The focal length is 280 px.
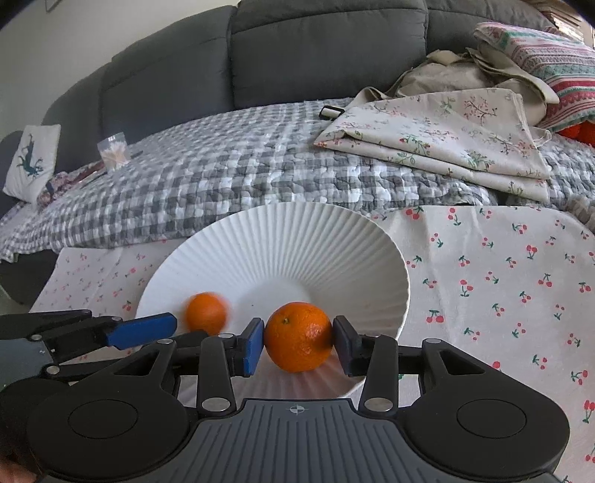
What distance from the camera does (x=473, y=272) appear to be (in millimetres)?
209

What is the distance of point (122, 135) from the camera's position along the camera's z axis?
1.618 feet

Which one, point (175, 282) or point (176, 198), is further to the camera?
point (176, 198)

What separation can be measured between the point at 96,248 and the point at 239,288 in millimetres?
313

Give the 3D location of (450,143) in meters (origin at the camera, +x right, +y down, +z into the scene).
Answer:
(0.193, -0.145, 0.293)

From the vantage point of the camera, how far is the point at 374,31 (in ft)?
1.70

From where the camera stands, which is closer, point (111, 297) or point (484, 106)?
point (111, 297)

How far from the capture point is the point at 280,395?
0.14 m

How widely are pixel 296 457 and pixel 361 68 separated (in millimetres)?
752

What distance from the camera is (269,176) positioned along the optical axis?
0.32 metres

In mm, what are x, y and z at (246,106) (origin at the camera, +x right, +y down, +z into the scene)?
(-149, -434, 708)

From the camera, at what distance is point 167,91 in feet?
2.32

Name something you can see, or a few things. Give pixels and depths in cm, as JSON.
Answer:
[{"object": "sofa", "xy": [315, 45], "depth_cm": 57.3}, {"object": "cherry-print cloth", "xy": [501, 267], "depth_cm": 19.9}]

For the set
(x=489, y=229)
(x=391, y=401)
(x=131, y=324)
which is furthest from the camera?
(x=489, y=229)

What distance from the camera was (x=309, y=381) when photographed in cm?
13.5

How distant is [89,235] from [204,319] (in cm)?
34.0

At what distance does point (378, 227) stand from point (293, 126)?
12.24 inches

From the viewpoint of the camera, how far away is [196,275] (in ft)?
0.80
